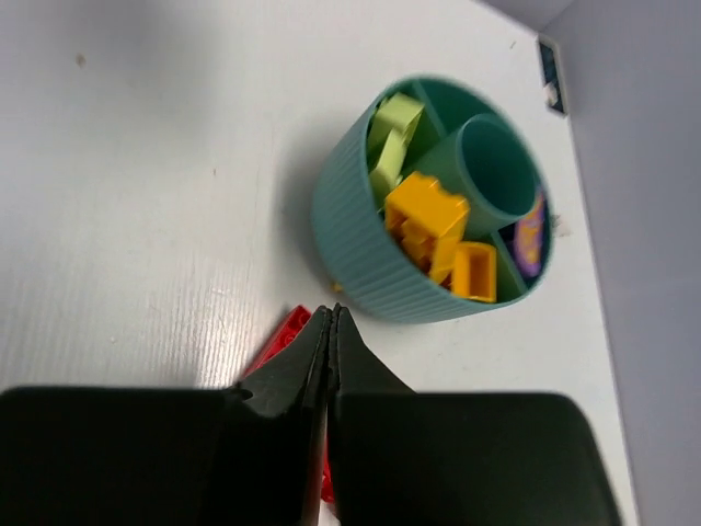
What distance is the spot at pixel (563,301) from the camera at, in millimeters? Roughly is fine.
420 mm
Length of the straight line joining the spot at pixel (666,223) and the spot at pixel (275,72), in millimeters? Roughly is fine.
387 mm
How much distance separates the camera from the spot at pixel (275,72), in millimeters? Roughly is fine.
329 mm
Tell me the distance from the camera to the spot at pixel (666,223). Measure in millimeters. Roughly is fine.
409 mm
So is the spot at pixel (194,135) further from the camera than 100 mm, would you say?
yes
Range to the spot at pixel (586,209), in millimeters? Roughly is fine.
485 mm
